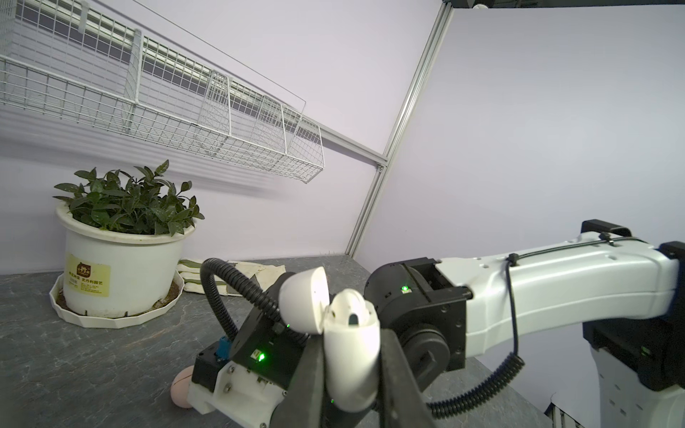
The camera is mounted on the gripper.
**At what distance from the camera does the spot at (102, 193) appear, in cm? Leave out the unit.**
32.2

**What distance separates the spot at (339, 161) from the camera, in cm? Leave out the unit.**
81.6

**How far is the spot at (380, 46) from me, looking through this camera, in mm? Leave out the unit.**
729

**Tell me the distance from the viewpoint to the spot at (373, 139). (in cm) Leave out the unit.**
87.7

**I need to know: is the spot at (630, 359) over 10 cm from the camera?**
Yes.

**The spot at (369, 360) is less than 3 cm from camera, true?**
No.

